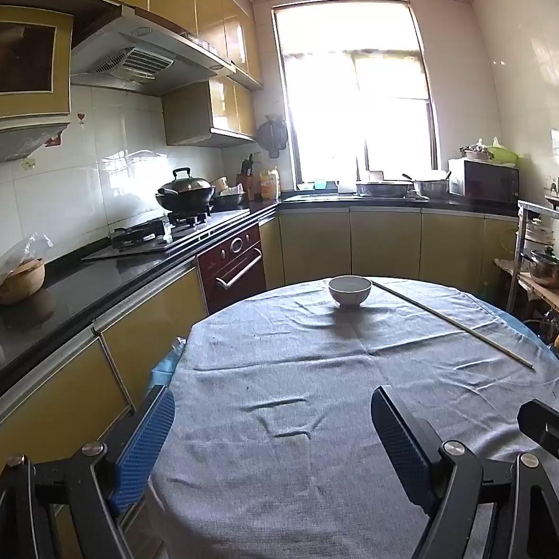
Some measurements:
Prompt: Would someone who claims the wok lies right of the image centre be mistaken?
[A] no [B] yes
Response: B

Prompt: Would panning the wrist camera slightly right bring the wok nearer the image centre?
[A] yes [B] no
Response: B

